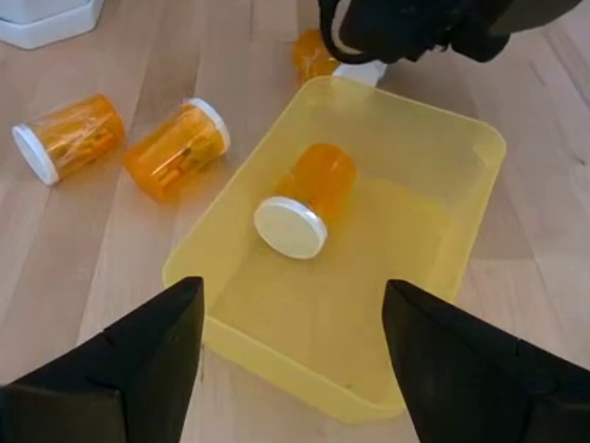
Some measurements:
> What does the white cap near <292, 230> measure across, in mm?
I'd put it at 45 millimeters.
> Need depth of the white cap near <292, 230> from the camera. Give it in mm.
I'd estimate 279 millimeters.
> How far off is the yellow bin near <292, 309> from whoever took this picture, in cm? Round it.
About 28 centimeters from the camera.
